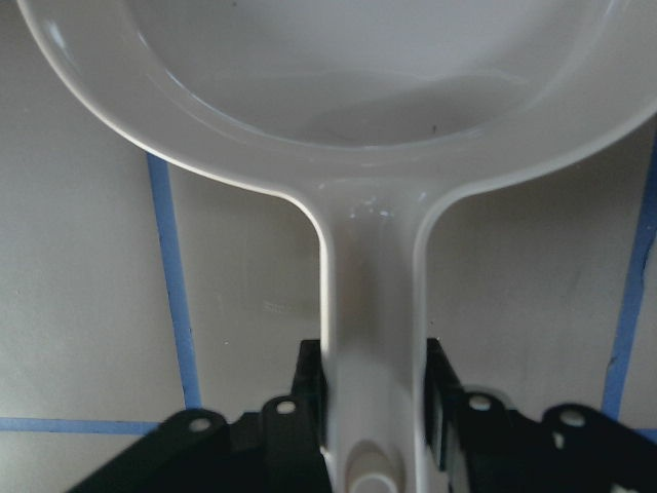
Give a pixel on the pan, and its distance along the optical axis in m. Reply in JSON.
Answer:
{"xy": [371, 83], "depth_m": 0.198}

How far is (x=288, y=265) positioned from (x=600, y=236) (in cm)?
15.4

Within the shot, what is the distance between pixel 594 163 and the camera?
0.22 metres

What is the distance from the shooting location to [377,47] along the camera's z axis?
194 mm

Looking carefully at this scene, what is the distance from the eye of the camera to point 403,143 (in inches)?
7.97

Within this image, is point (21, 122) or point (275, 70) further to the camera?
point (21, 122)

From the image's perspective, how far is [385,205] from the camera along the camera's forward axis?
145 millimetres

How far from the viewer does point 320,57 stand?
0.642 ft

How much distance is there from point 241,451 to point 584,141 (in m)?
0.13

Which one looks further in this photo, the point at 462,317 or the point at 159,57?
the point at 462,317

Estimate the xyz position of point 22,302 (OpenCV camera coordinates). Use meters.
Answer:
(-0.174, 0.032, 0.264)

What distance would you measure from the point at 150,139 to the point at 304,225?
0.10 metres

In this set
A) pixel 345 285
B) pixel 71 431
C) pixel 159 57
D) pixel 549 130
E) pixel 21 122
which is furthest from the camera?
pixel 71 431

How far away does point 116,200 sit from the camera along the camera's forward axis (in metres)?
0.24

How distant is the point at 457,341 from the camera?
257mm

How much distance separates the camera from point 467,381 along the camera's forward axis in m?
0.27

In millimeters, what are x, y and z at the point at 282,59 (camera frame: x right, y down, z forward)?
(-22, -76, 196)

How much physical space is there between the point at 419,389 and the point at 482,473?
64mm
